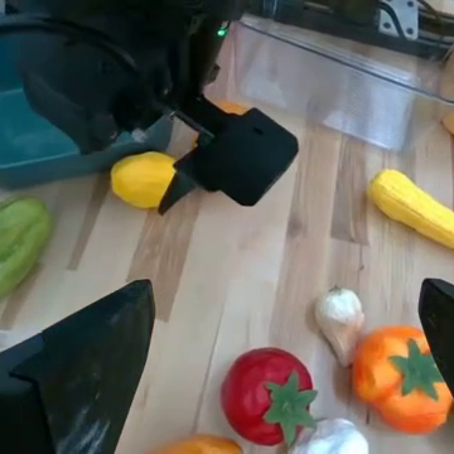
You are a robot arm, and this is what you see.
29 centimeters forward along the gripper axis — would that still leave it short of the red tomato at (262, 386)? Answer yes or no. No.
Operator check: the garlic bulb at (338, 308) left or right of TCP? Right.
Do the fingers need to come up or go down in the wrist cam's view to aim at the garlic bulb at (338, 308)? Down.
Along the gripper's pointing direction, how far is the fingertip plane from the garlic bulb at (338, 308)? Give it in cm. Roughly is fine. 20 centimeters.
Relative to the gripper's current aim, how far over and up or down is the red tomato at (262, 386)? Give it in cm. Roughly is fine. 0 centimeters to the left; 14 centimeters down.
